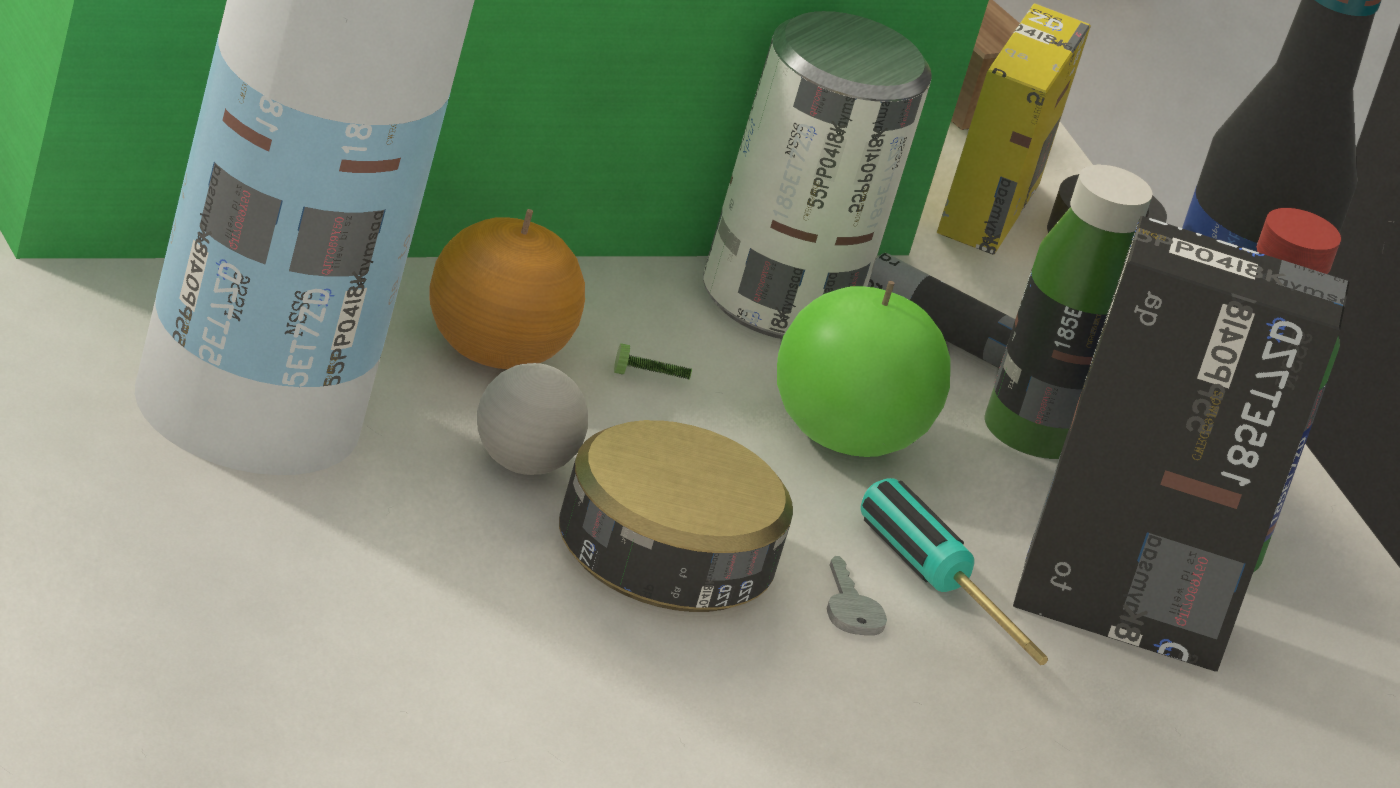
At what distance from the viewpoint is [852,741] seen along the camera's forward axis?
87.11 inches

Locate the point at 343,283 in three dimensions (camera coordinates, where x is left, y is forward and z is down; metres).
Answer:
(0.132, 2.227, -0.041)

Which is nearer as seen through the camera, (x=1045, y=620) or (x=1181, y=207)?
(x=1045, y=620)

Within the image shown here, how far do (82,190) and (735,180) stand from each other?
27.1cm

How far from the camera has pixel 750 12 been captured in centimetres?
242.7

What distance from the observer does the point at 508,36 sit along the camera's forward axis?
238.6 cm

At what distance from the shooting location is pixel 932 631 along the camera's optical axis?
229.0cm

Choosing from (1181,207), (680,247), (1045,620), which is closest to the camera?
(1045,620)

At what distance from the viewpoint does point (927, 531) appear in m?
2.31

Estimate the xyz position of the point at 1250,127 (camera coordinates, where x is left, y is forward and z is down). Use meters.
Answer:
(-0.216, 2.366, -0.105)

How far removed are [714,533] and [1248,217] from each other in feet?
0.90

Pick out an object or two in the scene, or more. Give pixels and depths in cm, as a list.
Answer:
- box (1013, 128): 252.5 cm
- screwdriver (931, 548): 230.8 cm

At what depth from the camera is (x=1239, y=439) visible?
2.27 m

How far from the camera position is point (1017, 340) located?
240.8 cm

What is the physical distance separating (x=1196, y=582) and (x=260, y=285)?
37.7 centimetres

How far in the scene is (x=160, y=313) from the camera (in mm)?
2262

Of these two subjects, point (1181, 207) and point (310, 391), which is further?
point (1181, 207)

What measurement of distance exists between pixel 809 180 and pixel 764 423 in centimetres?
10.0
